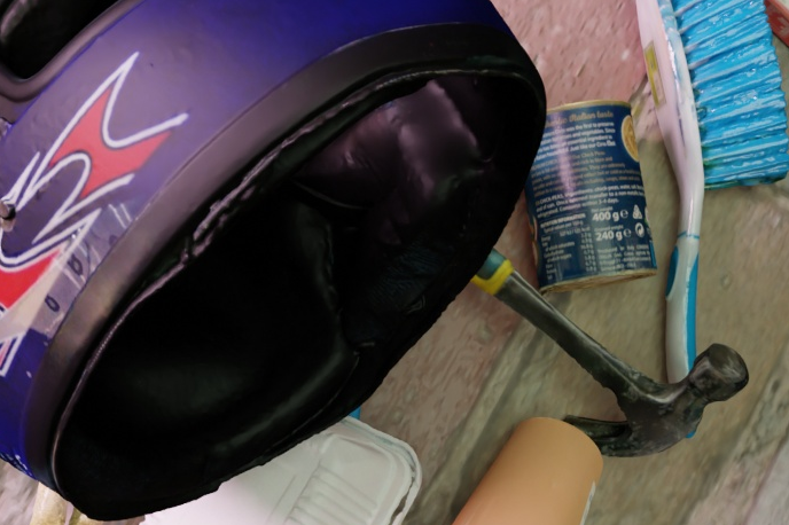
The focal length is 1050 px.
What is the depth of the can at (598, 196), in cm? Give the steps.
Edges: (568, 104), (599, 284)
Real span ≈ 11.6 cm
Apparent span = √((599 - 568)² + (284 - 104)²) = 183 px
Depth = focal length × real span / apparent span = 1050 × 11.6 / 183 = 66.6 cm
